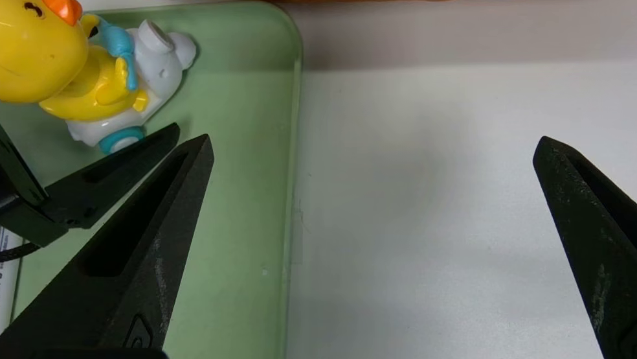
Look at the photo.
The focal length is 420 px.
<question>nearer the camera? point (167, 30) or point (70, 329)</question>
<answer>point (70, 329)</answer>
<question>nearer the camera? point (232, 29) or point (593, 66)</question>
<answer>point (593, 66)</answer>
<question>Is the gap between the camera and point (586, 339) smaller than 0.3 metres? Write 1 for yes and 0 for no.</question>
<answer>1</answer>
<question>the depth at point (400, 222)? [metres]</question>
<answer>0.233 metres</answer>
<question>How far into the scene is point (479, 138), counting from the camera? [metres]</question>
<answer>0.231 metres</answer>
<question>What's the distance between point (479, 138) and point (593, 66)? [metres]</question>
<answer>0.074 metres</answer>
